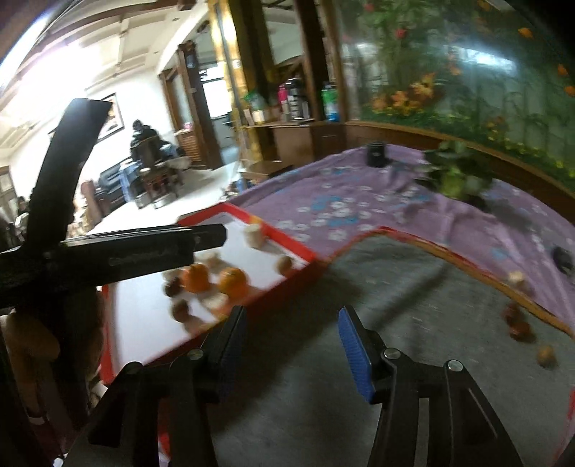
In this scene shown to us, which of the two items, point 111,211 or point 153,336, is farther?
point 111,211

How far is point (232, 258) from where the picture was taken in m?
0.295

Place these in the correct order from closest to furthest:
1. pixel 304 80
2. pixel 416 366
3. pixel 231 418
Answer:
1. pixel 416 366
2. pixel 231 418
3. pixel 304 80

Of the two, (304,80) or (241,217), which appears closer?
(241,217)

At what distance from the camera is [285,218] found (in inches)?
14.73

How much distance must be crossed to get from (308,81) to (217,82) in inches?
128.97

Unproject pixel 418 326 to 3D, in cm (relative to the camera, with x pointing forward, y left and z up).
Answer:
(17.9, -12.3, -6.8)

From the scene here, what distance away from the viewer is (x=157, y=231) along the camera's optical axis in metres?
0.098

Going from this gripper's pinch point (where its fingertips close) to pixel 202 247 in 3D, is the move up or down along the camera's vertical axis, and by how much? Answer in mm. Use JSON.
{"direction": "up", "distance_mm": 42}

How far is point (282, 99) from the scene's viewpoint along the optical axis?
165.7 centimetres

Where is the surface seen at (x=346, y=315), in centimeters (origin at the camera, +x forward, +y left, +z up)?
(10.3, -2.8, -2.9)

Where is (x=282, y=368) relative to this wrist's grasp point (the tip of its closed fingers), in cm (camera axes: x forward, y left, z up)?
(4.3, 0.7, -6.0)

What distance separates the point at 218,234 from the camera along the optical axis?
6.48 inches

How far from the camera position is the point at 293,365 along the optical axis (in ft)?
0.566

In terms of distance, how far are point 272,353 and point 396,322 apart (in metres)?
0.119

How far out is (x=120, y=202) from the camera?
10.686ft

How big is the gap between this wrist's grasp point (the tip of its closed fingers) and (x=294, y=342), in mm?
74

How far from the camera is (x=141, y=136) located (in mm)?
2141

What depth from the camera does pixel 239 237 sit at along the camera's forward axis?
33.3 cm

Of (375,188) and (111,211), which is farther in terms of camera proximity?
(111,211)

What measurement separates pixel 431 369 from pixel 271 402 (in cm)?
13.4

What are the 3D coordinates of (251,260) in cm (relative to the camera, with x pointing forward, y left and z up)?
(28.6, 4.9, -0.7)

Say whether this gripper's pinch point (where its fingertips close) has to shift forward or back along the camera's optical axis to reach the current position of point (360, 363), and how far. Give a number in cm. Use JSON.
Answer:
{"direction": "back", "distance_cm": 5.2}

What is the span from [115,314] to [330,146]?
5.232 ft

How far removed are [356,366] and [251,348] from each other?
0.435ft

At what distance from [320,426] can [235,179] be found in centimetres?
252.8

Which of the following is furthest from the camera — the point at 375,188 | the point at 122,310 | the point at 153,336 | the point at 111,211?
the point at 111,211
